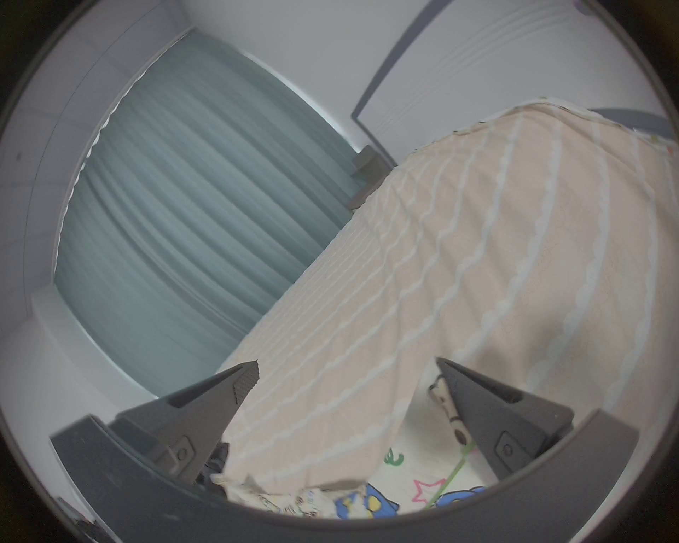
Operator: What is the depth value of pixel (236, 313) in metres?
Robot: 1.38 m.
Operator: Tell me the distance from the camera to pixel (430, 324). I need it in metres.
Robot: 0.23 m.
Operator: how far away is pixel (278, 277) from the camera in this shot
I need it in metres.
Robot: 1.40 m.
Operator: Need to know the nearer one: pixel (342, 324) or pixel (269, 258).
Robot: Pixel (342, 324).
Operator: I'm trying to figure out if pixel (223, 299) or pixel (412, 359) is closer to the camera. Which?
Robot: Pixel (412, 359).
